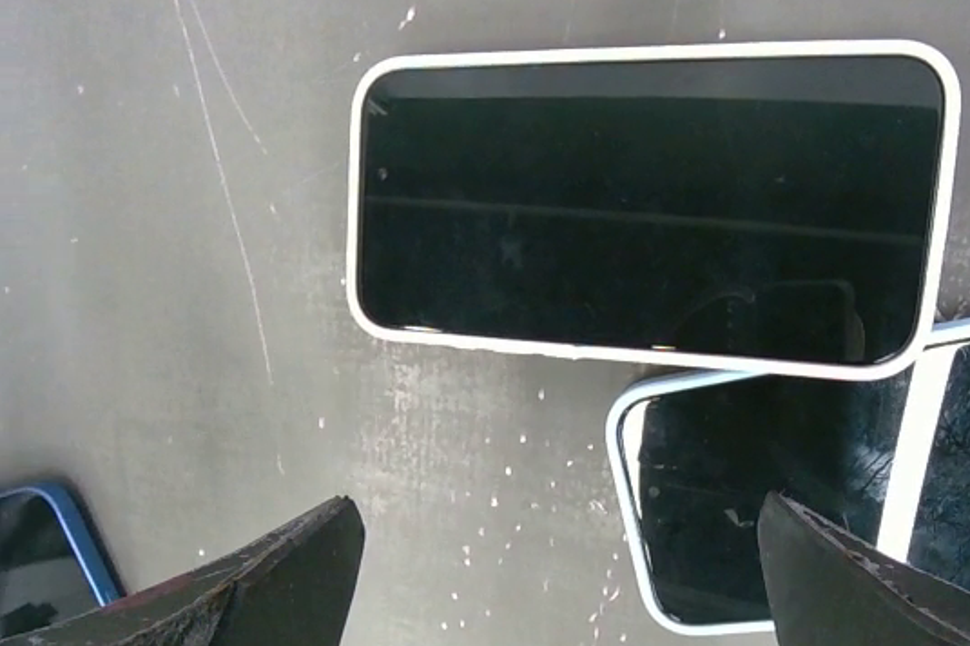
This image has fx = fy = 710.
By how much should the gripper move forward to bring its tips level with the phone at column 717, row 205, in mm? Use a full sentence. For the fingertips to be even with the phone at column 717, row 205, the arm must advance 67mm.
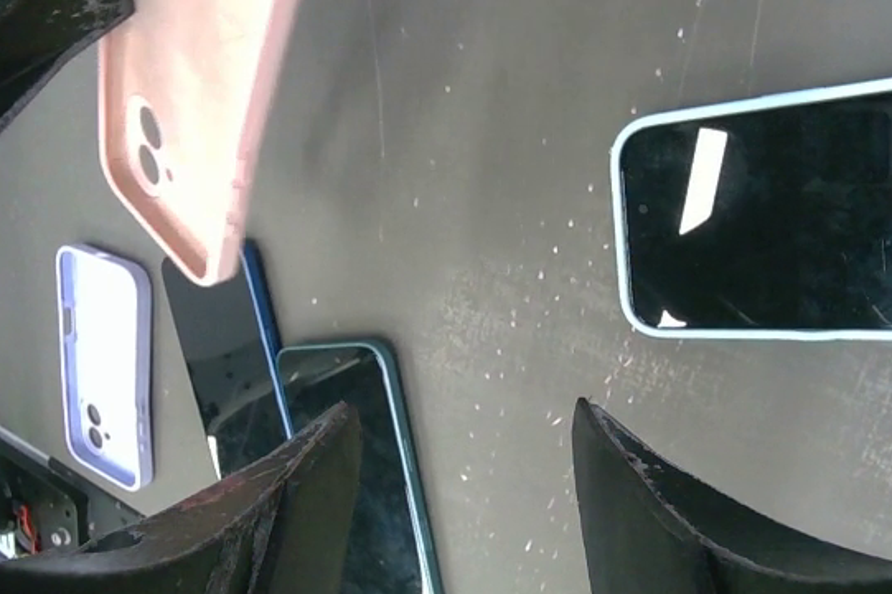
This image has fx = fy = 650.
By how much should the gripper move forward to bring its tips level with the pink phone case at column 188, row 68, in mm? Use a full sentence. For the fingertips to be even with the pink phone case at column 188, row 68, the arm must advance 120mm.
